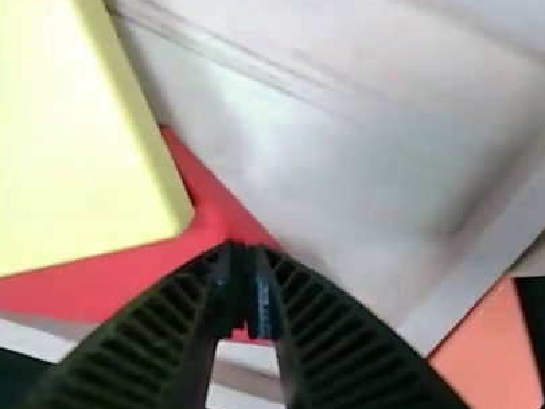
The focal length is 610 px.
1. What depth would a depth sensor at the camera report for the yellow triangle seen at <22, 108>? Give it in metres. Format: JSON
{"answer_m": 0.109}
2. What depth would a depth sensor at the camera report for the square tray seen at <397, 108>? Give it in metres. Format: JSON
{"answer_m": 0.108}
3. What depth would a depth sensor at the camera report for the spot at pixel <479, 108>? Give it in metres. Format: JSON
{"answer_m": 0.107}
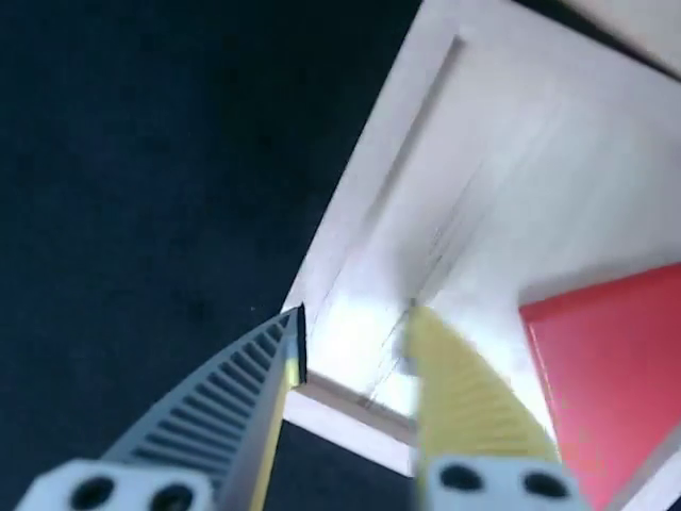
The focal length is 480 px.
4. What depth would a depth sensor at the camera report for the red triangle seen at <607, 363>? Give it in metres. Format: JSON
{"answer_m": 0.125}
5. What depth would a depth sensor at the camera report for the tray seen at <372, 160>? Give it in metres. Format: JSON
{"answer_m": 0.116}
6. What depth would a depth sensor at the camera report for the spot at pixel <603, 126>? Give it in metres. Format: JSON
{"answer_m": 0.110}
